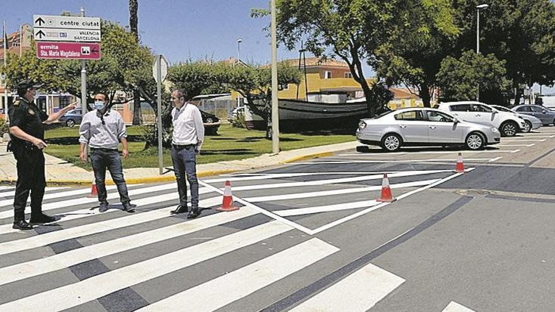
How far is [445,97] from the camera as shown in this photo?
47.4m

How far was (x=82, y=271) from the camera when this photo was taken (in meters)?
6.51

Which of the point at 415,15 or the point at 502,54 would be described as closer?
the point at 415,15

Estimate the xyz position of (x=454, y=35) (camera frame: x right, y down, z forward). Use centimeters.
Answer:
(1153, -785, 4047)

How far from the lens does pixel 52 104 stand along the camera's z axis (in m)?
65.3

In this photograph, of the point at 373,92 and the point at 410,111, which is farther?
the point at 373,92

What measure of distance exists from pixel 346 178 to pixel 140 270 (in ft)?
27.3

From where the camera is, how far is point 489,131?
20859 millimetres

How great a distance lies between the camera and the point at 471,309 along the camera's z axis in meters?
5.19

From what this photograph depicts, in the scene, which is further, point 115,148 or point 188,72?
point 188,72

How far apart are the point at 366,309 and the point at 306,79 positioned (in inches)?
2319

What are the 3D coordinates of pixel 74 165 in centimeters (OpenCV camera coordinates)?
(-557, 26, 1708)

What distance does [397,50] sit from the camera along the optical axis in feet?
119

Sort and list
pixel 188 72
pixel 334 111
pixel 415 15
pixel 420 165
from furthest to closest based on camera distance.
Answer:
1. pixel 334 111
2. pixel 415 15
3. pixel 188 72
4. pixel 420 165

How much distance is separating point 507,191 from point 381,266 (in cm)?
614

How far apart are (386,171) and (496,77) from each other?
32.0 m

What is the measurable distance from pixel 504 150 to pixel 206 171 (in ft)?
34.4

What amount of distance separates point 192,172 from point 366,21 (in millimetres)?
22072

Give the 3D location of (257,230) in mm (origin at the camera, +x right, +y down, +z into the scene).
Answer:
(-271, 1014, 8461)

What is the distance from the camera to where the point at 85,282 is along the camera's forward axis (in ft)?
20.0

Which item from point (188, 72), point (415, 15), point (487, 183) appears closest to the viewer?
point (487, 183)

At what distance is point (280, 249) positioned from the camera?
739cm

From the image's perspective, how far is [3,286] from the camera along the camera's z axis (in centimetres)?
600
